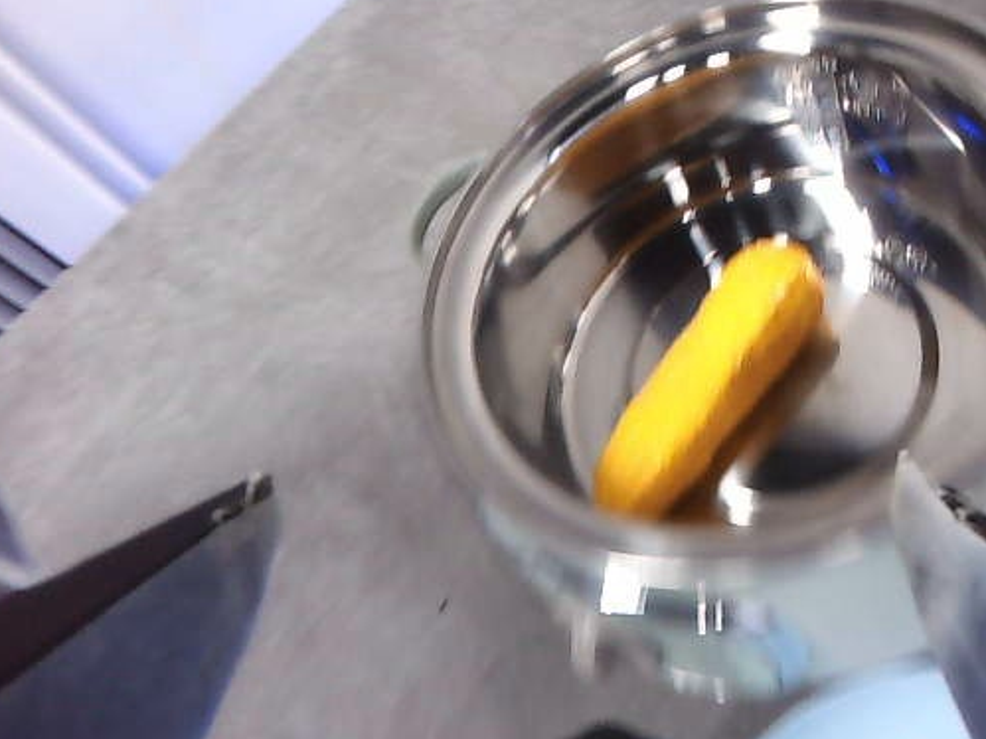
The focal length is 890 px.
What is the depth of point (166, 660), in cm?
10.0
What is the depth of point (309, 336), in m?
0.565
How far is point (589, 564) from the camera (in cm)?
27.0
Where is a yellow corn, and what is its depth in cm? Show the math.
Pixel: (716, 378)
Opposite edges: (668, 349), (751, 416)
Size in the image = √((751 - 668)² + (416 - 349)²) = 107 px
Physical size ≈ 4.2 cm
Depth = focal length × physical size / size in the image = 890 × 4.2 / 107 = 34.9 cm
